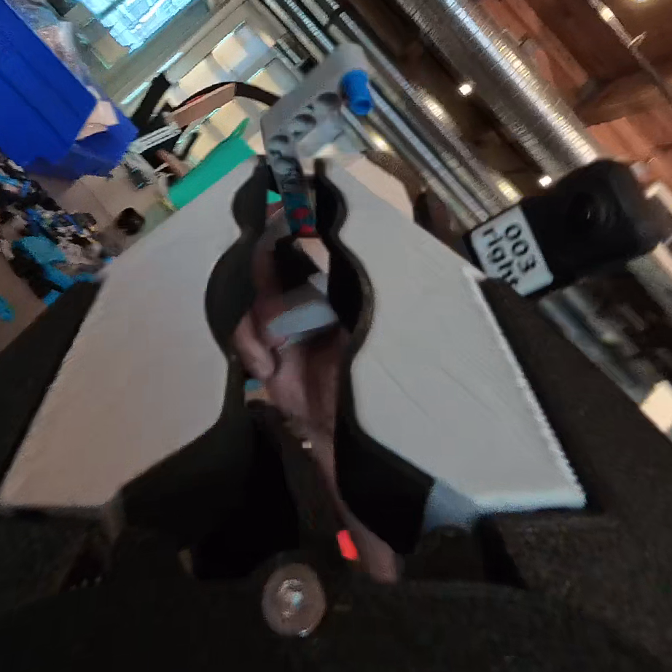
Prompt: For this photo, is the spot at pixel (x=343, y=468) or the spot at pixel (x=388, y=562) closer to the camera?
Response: Between the spot at pixel (x=343, y=468) and the spot at pixel (x=388, y=562), the one that comes first in depth is the spot at pixel (x=343, y=468).

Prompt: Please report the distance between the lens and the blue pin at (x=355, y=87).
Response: The estimated depth of the blue pin at (x=355, y=87) from the camera is 4.4 inches.

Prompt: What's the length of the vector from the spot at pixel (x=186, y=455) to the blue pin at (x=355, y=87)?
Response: A straight line from the spot at pixel (x=186, y=455) to the blue pin at (x=355, y=87) would be 3.1 inches long.

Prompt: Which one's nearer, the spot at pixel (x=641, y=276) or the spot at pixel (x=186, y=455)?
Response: Comparing how far the spot at pixel (x=641, y=276) and the spot at pixel (x=186, y=455) are from the camera, the nearer is the spot at pixel (x=186, y=455).

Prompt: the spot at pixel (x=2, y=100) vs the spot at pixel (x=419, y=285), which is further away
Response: In this photo, of the spot at pixel (x=2, y=100) and the spot at pixel (x=419, y=285), the more distant one is the spot at pixel (x=2, y=100).

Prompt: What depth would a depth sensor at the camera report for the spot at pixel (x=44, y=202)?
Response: The photo places the spot at pixel (x=44, y=202) at a depth of 19.3 inches.

